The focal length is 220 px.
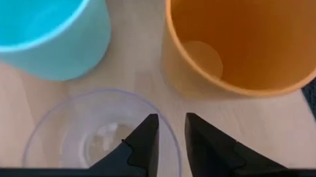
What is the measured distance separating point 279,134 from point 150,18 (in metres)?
0.154

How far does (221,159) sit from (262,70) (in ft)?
0.291

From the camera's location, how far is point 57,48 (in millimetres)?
114

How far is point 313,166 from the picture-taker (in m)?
0.195

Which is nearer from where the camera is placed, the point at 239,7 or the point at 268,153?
the point at 239,7

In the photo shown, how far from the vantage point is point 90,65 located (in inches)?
6.63

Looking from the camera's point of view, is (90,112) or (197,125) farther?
(90,112)

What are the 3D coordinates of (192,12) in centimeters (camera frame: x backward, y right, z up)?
(-15.8, 2.5, 5.4)

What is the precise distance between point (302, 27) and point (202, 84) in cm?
5.7

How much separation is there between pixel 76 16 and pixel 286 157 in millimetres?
198

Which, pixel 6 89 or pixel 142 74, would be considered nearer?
pixel 142 74

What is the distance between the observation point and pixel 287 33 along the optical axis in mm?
118

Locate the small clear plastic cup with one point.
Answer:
[94, 131]

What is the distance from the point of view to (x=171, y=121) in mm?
189

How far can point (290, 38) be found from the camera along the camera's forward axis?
11.7 cm

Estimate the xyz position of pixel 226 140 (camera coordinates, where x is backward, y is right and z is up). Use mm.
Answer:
(-75, 23, -18)

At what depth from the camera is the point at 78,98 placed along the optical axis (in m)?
0.229

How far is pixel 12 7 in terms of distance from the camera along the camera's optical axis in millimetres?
162
